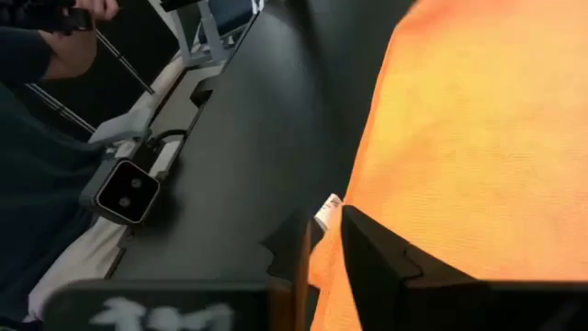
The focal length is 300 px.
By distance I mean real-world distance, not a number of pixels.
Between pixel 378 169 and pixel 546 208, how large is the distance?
0.087 m

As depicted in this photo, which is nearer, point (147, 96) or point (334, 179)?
point (334, 179)

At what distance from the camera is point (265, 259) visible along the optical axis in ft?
0.216

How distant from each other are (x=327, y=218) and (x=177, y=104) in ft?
6.925

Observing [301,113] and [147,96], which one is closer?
[301,113]

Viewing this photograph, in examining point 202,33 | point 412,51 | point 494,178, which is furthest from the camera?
point 202,33

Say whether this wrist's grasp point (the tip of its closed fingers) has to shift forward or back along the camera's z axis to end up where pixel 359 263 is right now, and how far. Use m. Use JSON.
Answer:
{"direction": "back", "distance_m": 0.026}

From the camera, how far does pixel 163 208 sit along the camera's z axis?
0.853ft

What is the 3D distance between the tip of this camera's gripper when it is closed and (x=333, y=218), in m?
0.082

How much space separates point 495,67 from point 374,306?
204 mm

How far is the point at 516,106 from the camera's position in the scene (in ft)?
0.598

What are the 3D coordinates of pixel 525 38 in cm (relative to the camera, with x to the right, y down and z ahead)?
(16.0, -9.0, 20.6)

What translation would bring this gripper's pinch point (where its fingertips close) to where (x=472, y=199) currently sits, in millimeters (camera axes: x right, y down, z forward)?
(87, -1, 54)

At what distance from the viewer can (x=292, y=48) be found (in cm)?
32.8

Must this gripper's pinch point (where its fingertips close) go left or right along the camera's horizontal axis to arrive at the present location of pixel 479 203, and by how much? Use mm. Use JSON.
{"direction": "right", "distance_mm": 89}

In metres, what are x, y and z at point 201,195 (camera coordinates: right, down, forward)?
(-0.080, 0.024, 0.250)

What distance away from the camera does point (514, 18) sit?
219 millimetres

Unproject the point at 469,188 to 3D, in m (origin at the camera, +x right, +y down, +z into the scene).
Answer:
(0.098, 0.012, 0.166)

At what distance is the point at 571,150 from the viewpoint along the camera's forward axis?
15.7 cm

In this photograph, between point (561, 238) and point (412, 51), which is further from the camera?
point (412, 51)

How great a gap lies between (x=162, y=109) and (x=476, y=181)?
7.348ft

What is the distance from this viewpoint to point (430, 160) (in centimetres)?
18.5

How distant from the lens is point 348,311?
15.3 cm

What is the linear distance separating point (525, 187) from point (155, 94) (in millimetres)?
2403

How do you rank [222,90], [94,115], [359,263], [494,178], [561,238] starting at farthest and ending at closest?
[94,115], [222,90], [494,178], [561,238], [359,263]

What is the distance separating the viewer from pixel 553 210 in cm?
14.5

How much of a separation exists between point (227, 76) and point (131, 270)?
0.225 meters
